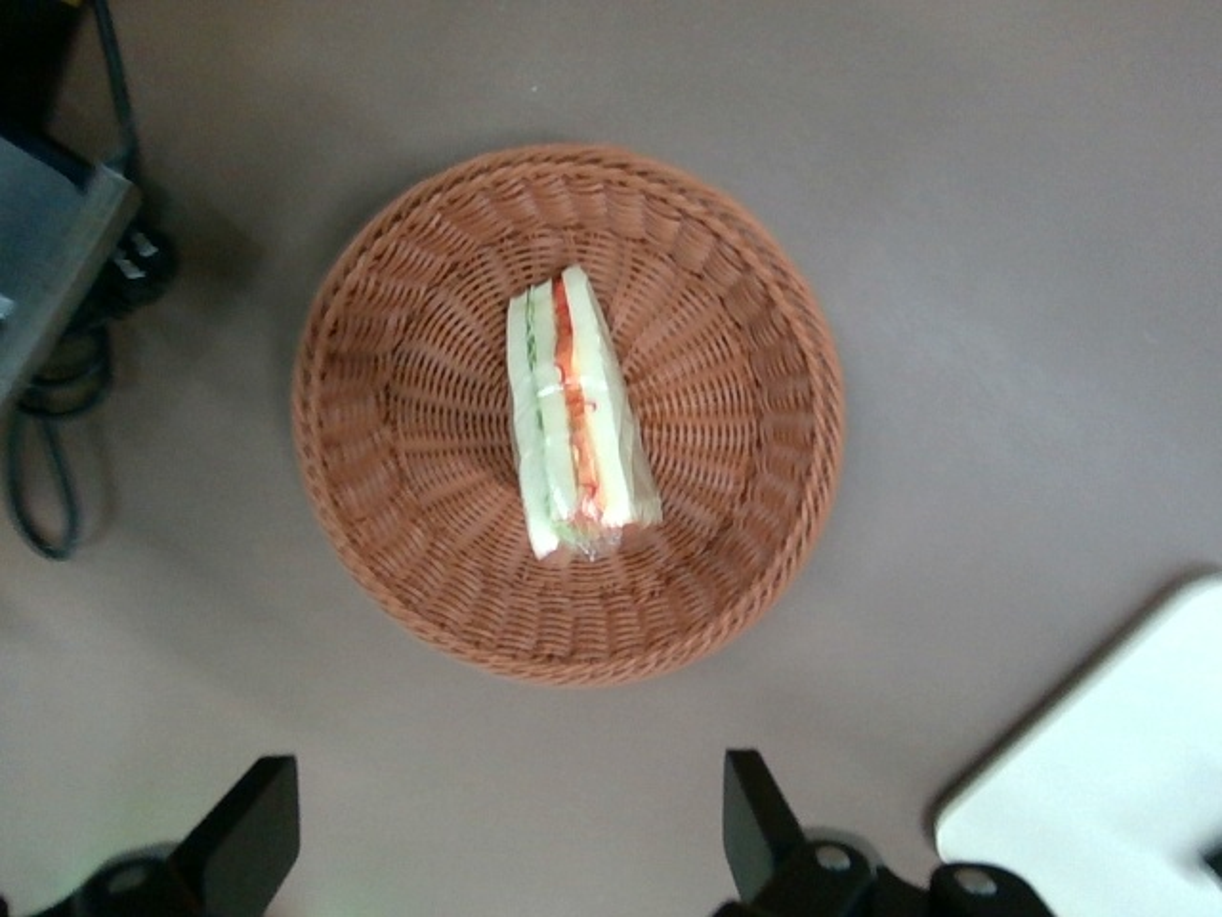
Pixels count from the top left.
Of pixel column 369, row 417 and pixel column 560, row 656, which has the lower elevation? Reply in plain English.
It's pixel column 369, row 417.
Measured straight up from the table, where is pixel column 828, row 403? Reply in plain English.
Its height is 5.5 cm.
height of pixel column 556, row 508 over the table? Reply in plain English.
Its height is 12.4 cm.
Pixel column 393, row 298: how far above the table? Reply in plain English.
It's 2.4 cm up.
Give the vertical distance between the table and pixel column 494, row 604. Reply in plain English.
It's 2.7 cm up.
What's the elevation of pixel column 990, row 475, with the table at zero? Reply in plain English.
Its height is 0.0 cm.
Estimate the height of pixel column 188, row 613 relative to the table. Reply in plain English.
It's 0.0 cm up.
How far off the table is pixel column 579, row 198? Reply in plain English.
Its height is 3.4 cm.
